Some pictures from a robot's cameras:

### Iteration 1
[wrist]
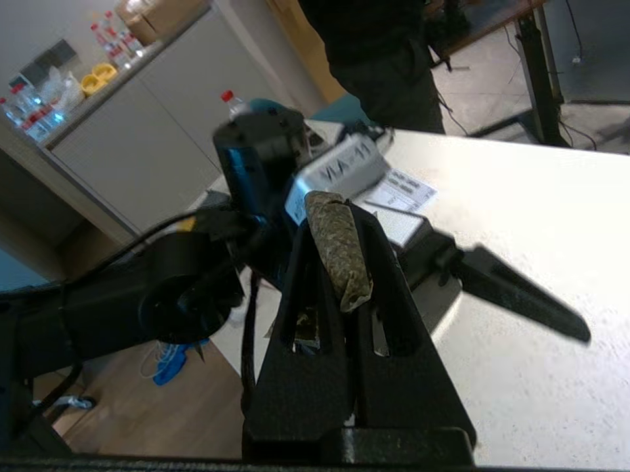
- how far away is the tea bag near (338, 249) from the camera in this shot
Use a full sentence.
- The photo places the tea bag near (338, 249) at a depth of 0.11 meters.

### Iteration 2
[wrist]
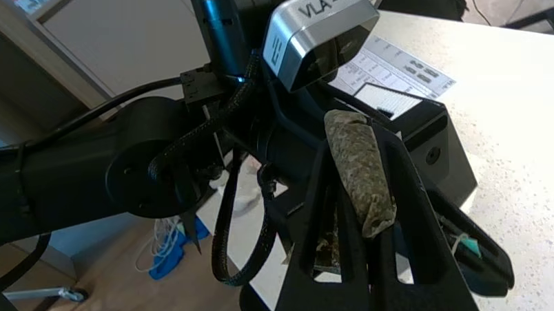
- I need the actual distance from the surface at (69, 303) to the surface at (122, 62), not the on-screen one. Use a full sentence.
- The direct distance between the surface at (69, 303) and the surface at (122, 62) works out to 1.47 meters.
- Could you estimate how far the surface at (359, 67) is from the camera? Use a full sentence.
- From where the picture was taken, the surface at (359, 67) is about 0.88 meters away.
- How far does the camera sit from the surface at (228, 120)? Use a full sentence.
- The range from the camera to the surface at (228, 120) is 0.27 meters.
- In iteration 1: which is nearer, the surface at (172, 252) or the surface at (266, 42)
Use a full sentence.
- In the comparison between the surface at (172, 252) and the surface at (266, 42), the closer to the camera is the surface at (172, 252).
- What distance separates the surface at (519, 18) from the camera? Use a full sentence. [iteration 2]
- In camera coordinates, the surface at (519, 18) has a depth of 1.81 meters.

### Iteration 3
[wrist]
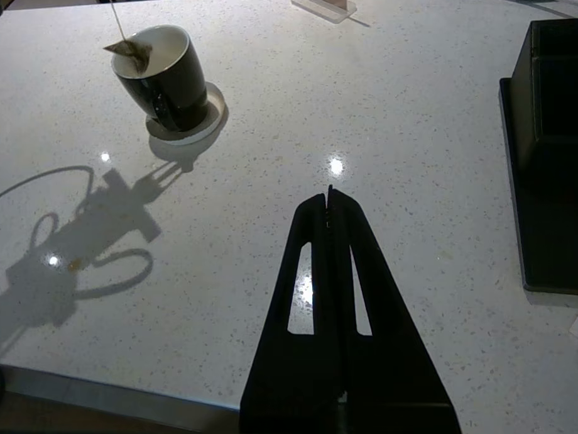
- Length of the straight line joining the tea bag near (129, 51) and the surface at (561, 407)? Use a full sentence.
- Between the tea bag near (129, 51) and the surface at (561, 407), the distance is 0.52 meters.
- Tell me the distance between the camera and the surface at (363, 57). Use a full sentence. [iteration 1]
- From the lens, the surface at (363, 57) is about 1.14 meters away.

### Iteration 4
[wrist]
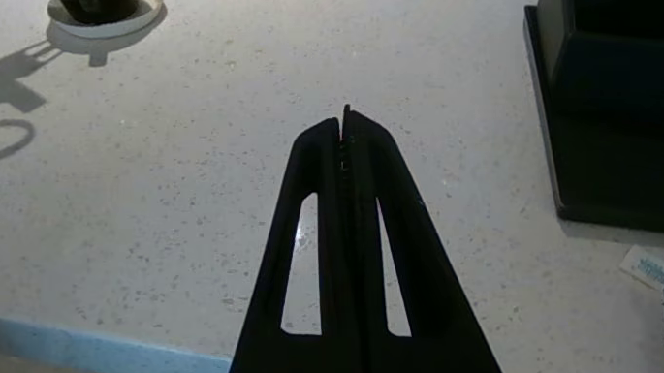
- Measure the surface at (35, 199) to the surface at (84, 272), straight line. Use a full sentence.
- The estimated distance from the surface at (84, 272) to the surface at (35, 199) is 0.07 meters.
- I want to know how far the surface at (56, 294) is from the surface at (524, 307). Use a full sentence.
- The Euclidean distance from the surface at (56, 294) to the surface at (524, 307) measures 0.25 meters.

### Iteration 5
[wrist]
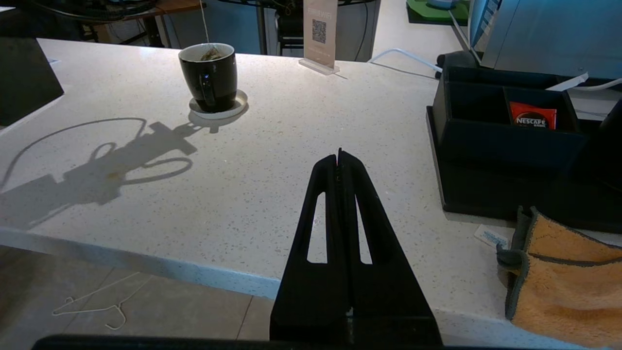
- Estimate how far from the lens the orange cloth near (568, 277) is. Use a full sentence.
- The scene depth at the orange cloth near (568, 277) is 0.27 meters.
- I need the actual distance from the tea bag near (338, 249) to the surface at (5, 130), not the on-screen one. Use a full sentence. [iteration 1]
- The 3D distance between the tea bag near (338, 249) and the surface at (5, 130) comes to 2.46 meters.
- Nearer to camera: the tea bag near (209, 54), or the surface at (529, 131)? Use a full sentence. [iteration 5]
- Weighing the tea bag near (209, 54) against the surface at (529, 131) for camera distance, the nearer is the surface at (529, 131).
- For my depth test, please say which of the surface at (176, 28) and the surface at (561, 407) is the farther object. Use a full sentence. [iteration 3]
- As for the surface at (176, 28) and the surface at (561, 407), the farther away is the surface at (176, 28).
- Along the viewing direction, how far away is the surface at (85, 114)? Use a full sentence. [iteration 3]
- The surface at (85, 114) lies at roughly 0.54 meters from the camera.
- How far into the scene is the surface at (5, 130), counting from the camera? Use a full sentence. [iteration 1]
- The camera is separated from the surface at (5, 130) by 1.99 meters.
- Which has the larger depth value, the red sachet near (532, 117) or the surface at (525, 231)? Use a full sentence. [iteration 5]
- Of the red sachet near (532, 117) and the surface at (525, 231), the one with the larger depth is the red sachet near (532, 117).
